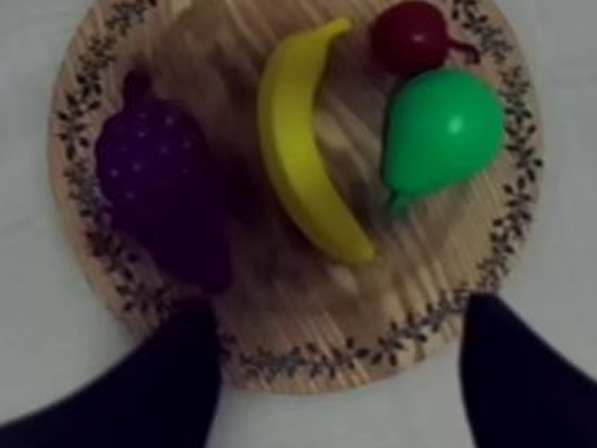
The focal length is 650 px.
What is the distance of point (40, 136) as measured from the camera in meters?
0.364

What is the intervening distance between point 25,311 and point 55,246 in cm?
4.4

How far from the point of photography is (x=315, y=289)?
385 mm

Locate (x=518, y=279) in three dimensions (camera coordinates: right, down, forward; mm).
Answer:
(143, 37, 404)

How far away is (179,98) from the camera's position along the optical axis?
37.6 cm

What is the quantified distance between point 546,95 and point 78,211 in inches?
12.11

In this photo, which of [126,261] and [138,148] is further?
[126,261]

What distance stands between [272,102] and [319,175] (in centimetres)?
4.8

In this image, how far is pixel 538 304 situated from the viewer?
0.407 m

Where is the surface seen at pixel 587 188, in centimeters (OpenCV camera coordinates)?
(19.8, -2.4, 41.0)

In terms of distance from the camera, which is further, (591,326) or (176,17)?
(591,326)

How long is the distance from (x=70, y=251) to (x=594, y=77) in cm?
36.5

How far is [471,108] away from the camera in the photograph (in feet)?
1.111

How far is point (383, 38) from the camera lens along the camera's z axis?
36.2cm

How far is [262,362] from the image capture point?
375mm

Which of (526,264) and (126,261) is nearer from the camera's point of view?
(126,261)

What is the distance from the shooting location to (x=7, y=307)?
0.362 meters

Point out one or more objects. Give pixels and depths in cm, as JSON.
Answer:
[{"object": "banana", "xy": [310, 143], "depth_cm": 35.3}]
